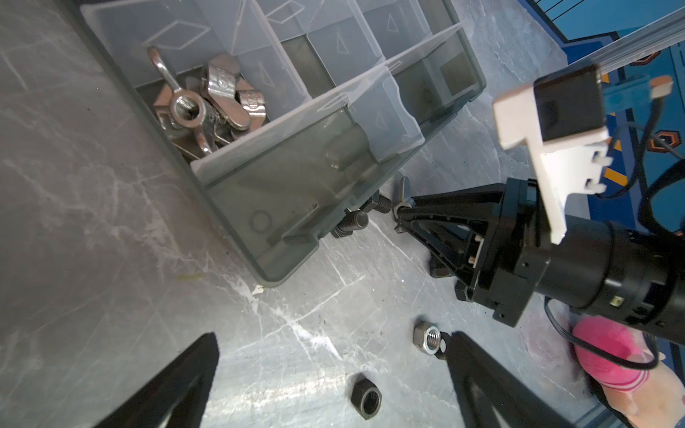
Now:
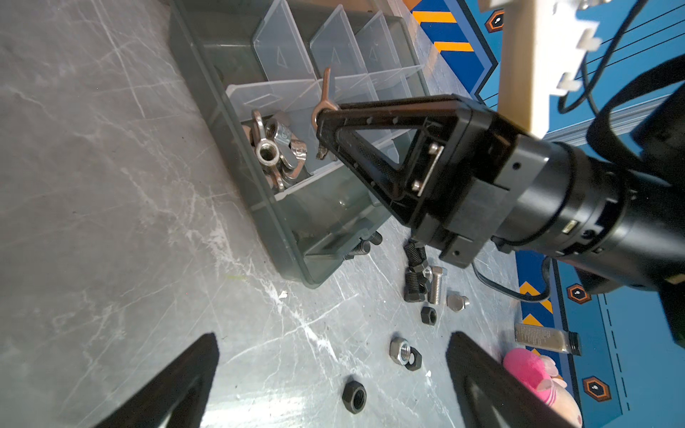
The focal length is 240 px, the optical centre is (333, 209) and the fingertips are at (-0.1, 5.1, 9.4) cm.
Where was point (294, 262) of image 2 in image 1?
[244, 259]
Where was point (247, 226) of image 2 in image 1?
[198, 212]
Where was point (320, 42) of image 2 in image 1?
out of view
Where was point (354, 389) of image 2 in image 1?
[364, 391]
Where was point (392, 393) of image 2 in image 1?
[420, 386]
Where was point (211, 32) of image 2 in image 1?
out of view
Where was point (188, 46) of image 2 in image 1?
out of view
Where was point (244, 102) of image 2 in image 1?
[142, 40]
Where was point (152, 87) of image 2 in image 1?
[33, 47]
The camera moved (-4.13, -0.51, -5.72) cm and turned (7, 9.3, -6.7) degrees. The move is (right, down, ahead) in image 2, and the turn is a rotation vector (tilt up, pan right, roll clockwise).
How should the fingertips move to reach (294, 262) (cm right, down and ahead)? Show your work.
In image 1: (244, 259)
Lens distortion: small
Corrected for the turn = (244, 259) rotated by (-7, -9.3, 6.7) degrees = (185, 281)
Parallax in x = 185 − 294 = -109 px
Pixels from centre = 185 − 333 = -148 px
Depth = (focal length × move right − pixels from centre × move ahead) ÷ parallax = (240 × (-4.13) − (-148) × (-5.72)) ÷ (-109) = (-991.2 − 846.56) ÷ (-109) = -1837.76 ÷ (-109) = 16.9 cm
Right of the camera ≈ -2.8 cm
Down from the camera ≈ 3.5 cm
Offset = (right, down, depth) − fingertips = (-2.8, 3.5, 16.9) − (-0.1, 5.1, 9.4) = (-2.7, -1.6, 7.5) cm
Between the fingers? no
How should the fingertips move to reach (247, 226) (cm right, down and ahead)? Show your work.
In image 1: (198, 212)
Lens distortion: small
Corrected for the turn = (198, 212) rotated by (-7, -9.3, 6.7) degrees = (139, 223)
Parallax in x = 139 − 247 = -108 px
Pixels from centre = 139 − 333 = -194 px
Depth = (focal length × move right − pixels from centre × move ahead) ÷ parallax = (240 × (-4.13) − (-194) × (-5.72)) ÷ (-108) = (-991.2 − 1109.68) ÷ (-108) = -2100.88 ÷ (-108) = 19.5 cm
Right of the camera = (x − centre x) × depth ÷ focal length = (247 − 333) × 19.5 ÷ 240 = -7.0 cm
Down from the camera = (y − centre y) × depth ÷ focal length = (226 − 209) × 19.5 ÷ 240 = 1.4 cm
Offset = (right, down, depth) − fingertips = (-7.0, 1.4, 19.5) − (-0.1, 5.1, 9.4) = (-6.9, -3.7, 10.1) cm
Between the fingers? no
